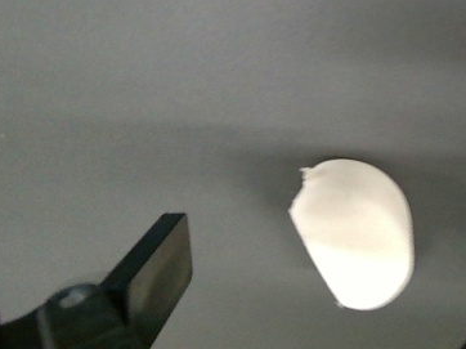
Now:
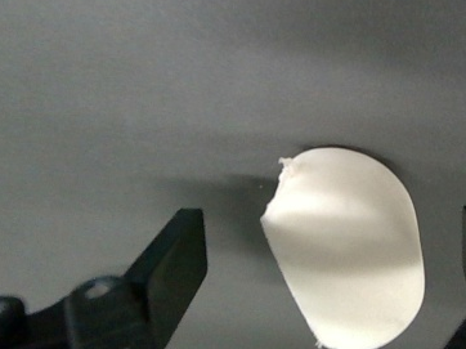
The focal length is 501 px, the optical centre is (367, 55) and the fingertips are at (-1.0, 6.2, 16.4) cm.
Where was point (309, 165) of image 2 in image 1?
[326, 172]
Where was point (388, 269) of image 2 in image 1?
[389, 248]
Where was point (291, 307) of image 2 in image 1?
[315, 273]
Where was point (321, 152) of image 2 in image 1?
[336, 163]
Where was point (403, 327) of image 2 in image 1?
[400, 291]
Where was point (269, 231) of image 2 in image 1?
[295, 218]
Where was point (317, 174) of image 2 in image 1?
[333, 179]
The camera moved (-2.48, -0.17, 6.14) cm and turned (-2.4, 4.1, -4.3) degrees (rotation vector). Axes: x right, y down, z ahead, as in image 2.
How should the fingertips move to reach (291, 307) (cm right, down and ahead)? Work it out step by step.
In image 1: (315, 273)
Lens distortion: small
Corrected for the turn = (315, 273) rotated by (2.4, -4.1, 4.3) degrees = (264, 245)
Disparity in y = 245 − 307 = -62 px
Pixels from centre = 245 − 55 = 190 px
Depth = (focal length × move down − pixels from centre × move ahead) / disparity = (501 × (-0.17) − 190 × 6.14) / (-62) = (-85.17 − 1166.6) / (-62) = -1251.77 / (-62) = 20.2 cm
Right of the camera = (x − centre x) × depth / focal length = (291 − 367) × 20.2 / 501 = -3.1 cm
Down from the camera = (y − centre y) × depth / focal length = (307 − 55) × 20.2 / 501 = 10.2 cm
From the fingertips = (right, down, depth) − fingertips = (-3.1, 10.2, 20.2) − (-1.0, 6.2, 16.4) = (-2.1, 4.0, 3.8) cm
If I closed now, would that point be between the fingertips? no
